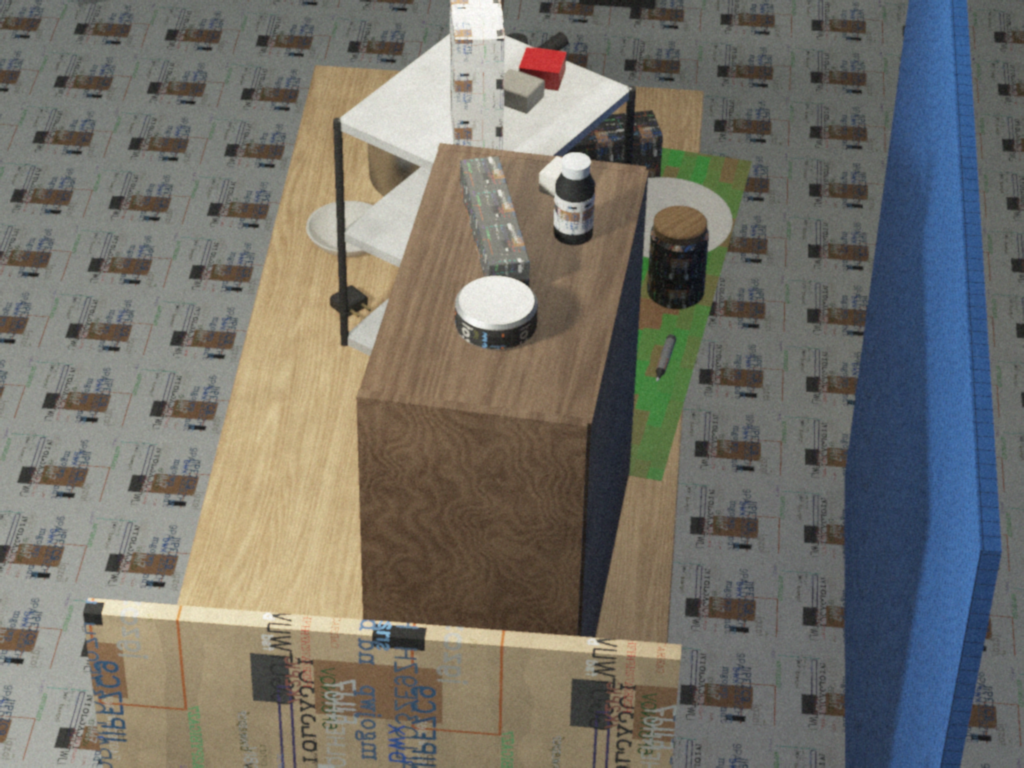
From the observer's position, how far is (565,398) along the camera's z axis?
2.713 metres

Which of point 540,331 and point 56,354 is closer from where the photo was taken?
point 540,331

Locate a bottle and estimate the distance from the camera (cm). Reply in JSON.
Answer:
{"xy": [574, 201], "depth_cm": 285.9}

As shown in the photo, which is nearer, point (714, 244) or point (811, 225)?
point (714, 244)

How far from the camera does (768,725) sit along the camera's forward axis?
13.111 ft

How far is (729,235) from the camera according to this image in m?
3.658

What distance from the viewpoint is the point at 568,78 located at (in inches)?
130.48

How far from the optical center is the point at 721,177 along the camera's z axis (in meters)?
3.756

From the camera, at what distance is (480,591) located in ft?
9.396

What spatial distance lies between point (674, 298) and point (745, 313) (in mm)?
1206

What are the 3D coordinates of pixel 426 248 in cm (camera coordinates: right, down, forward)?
(-9.2, -14.5, 289.1)

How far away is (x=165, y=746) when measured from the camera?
2781mm

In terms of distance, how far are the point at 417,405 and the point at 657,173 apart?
43.80 inches

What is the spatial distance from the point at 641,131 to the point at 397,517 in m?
1.049

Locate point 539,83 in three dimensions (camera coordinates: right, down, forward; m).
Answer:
(0.033, -0.363, 3.259)

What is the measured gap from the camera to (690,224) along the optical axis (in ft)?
11.406

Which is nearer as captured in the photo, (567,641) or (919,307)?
(567,641)

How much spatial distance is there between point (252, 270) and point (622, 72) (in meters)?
0.920
